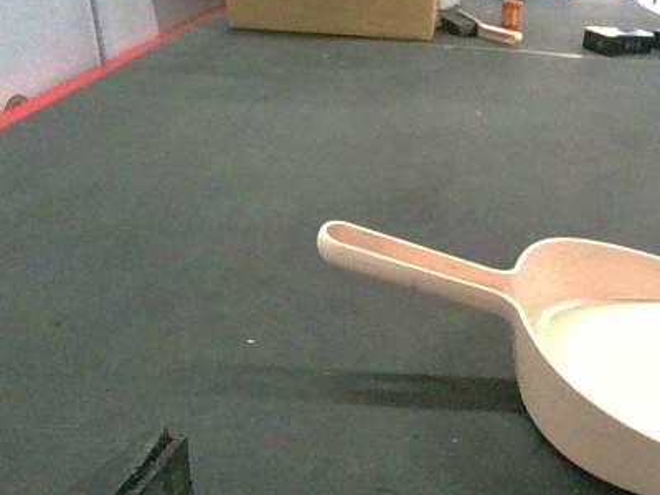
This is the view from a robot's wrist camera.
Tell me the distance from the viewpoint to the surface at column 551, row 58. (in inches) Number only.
53

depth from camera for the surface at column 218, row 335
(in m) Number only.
0.48

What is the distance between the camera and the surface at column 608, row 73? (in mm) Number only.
1219

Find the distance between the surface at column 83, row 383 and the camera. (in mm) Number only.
437

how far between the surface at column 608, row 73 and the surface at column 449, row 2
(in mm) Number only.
762

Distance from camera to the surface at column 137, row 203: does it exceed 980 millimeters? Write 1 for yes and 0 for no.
0

